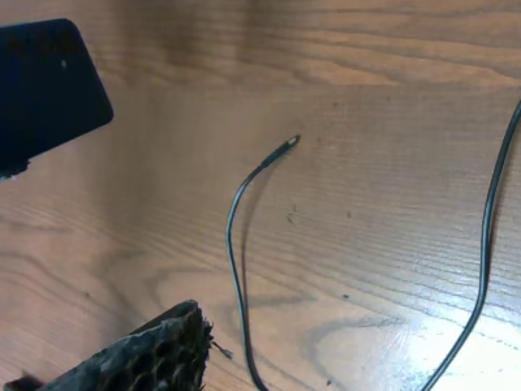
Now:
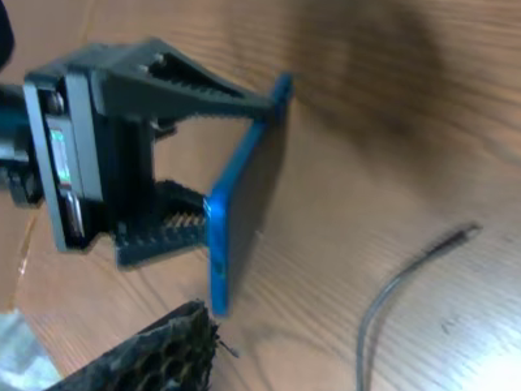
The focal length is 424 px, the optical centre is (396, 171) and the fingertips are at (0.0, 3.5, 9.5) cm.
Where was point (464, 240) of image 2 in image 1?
[290, 149]
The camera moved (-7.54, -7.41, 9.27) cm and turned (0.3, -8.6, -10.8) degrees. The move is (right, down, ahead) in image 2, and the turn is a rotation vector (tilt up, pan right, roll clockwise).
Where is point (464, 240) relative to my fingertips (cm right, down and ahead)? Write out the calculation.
Same point in image 1: (290, 149)
Lens distortion: small
Corrected for the turn = (290, 149) rotated by (-0.3, 8.6, 10.8) degrees = (361, 139)
Parallax in x = 361 - 464 = -103 px
Pixels from centre = 361 - 396 = -35 px
Depth = (focal length * move right - pixels from centre * move ahead) / parallax = (424 * (-7.54) - (-35) * 9.27) / (-103) = (-3196.96 - (-324.45)) / (-103) = -2872.51 / (-103) = 27.9 cm
Right of the camera = (x - centre x) * depth / focal length = (464 - 396) * 27.9 / 424 = 4.5 cm
Down from the camera = (y - centre y) * depth / focal length = (240 - 171) * 27.9 / 424 = 4.5 cm
Offset = (right, down, depth) - fingertips = (4.5, 4.5, 27.9) - (0.0, 3.5, 9.5) = (4.5, 1.0, 18.4) cm
Between the fingers? no
